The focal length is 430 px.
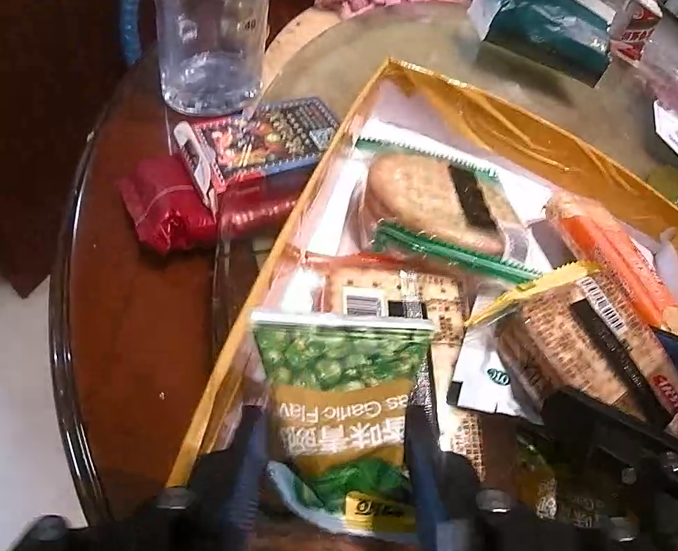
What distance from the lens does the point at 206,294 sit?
8.05 inches

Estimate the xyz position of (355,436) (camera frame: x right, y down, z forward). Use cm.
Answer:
(0.4, 3.8, 9.8)

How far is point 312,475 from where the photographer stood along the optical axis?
0.314 feet

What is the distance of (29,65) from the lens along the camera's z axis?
69.0cm

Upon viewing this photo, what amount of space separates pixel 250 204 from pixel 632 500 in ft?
0.654

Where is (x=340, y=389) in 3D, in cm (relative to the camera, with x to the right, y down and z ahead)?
(0.0, 2.8, 10.2)

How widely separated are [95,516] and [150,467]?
0.035 meters

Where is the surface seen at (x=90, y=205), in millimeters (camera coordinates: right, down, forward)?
(-144, -43, 221)

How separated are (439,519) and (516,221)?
143 millimetres

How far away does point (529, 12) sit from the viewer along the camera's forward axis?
13.12 inches

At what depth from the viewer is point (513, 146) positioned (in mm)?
232

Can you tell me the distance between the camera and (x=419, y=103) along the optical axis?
22.6 cm

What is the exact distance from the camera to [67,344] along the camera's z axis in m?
0.177

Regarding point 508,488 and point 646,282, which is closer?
point 508,488

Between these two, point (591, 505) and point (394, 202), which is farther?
point (394, 202)

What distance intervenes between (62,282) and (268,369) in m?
0.159

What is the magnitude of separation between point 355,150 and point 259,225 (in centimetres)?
6.0

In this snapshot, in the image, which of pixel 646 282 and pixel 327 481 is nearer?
pixel 327 481

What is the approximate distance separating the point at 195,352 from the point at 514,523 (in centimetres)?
15.8

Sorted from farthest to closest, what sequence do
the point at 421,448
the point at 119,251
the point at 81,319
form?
the point at 119,251 > the point at 81,319 > the point at 421,448

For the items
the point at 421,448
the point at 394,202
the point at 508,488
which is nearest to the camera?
the point at 421,448

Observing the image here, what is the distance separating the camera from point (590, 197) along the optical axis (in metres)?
0.236

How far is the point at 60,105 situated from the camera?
822 millimetres
